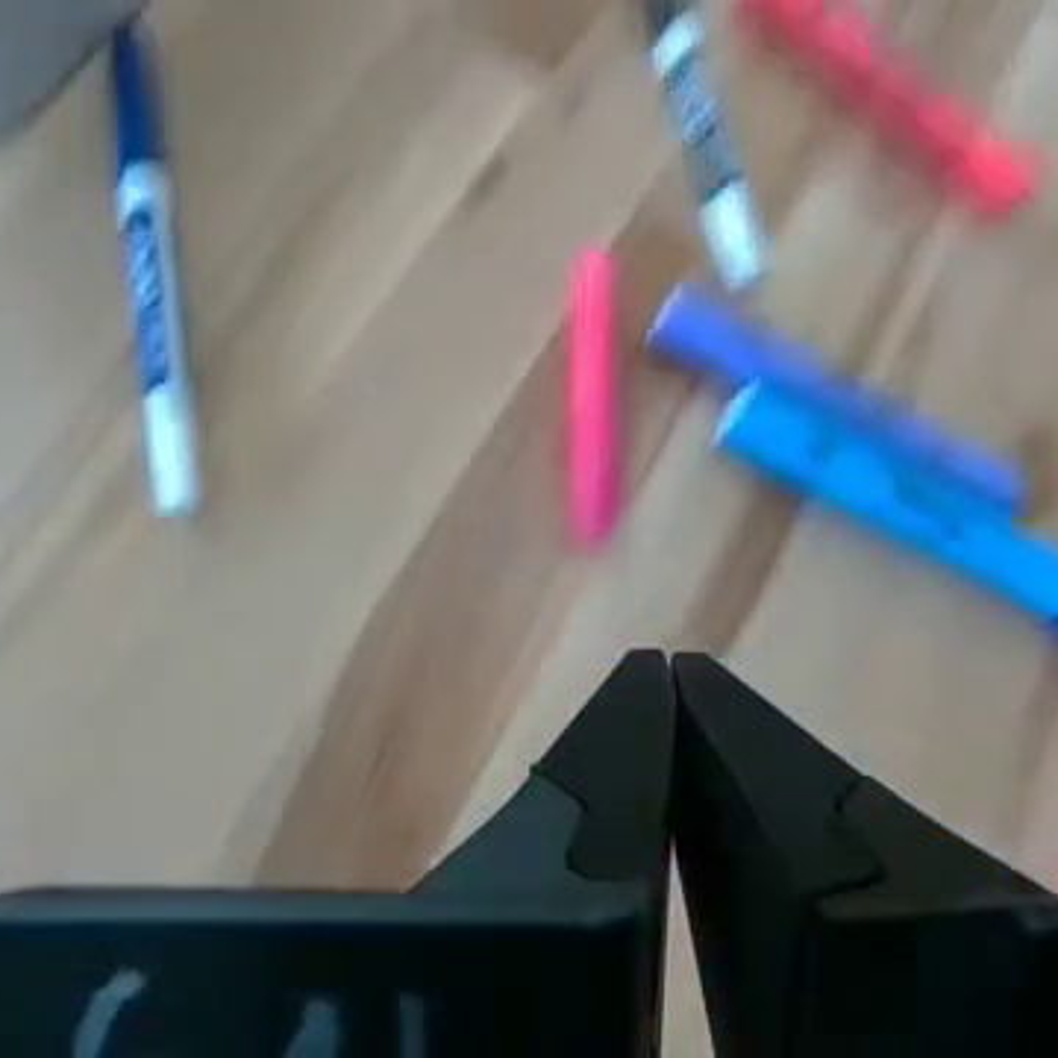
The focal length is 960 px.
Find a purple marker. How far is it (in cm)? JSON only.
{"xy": [700, 336], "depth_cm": 27.0}
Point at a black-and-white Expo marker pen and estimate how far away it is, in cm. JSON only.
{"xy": [727, 216], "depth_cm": 29.4}
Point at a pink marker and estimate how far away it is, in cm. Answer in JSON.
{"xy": [592, 289], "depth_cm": 27.4}
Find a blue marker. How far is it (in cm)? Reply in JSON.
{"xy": [148, 221], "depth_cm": 23.9}
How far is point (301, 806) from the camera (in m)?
0.221
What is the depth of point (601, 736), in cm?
8.2
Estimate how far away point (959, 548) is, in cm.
27.5
